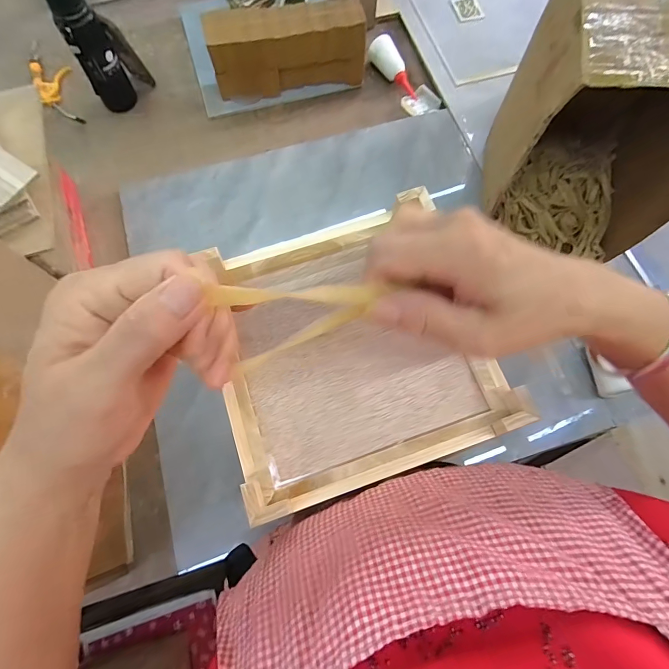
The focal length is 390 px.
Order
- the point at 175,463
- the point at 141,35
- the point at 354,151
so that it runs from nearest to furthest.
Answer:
the point at 175,463
the point at 354,151
the point at 141,35

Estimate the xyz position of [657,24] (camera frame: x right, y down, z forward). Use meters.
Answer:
(0.395, -0.379, 0.479)

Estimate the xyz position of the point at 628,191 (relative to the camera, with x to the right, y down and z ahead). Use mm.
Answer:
(535, -261, 713)

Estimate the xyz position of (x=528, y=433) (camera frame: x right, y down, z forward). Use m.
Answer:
(0.358, 0.183, 0.723)

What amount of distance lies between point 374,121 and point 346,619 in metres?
1.005

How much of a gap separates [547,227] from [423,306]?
2.407ft

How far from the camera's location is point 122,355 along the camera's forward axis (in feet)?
0.501

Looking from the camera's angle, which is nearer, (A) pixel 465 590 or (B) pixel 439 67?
(A) pixel 465 590

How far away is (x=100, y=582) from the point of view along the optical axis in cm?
58.3

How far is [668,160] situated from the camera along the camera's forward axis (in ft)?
2.001

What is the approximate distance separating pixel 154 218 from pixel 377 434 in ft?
2.403

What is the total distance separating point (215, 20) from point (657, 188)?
881mm

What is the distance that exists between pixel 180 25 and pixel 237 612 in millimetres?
1292

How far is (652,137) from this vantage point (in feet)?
2.044

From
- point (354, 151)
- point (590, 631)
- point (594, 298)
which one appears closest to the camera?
point (590, 631)

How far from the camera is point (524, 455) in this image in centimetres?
69.9

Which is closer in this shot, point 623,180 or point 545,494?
point 545,494

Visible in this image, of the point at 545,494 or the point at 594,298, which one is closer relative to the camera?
the point at 594,298

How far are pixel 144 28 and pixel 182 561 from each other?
49.10 inches

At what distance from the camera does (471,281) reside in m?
0.190

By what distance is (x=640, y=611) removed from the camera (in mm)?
168

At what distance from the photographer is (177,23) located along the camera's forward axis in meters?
1.021

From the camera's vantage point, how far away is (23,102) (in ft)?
2.290
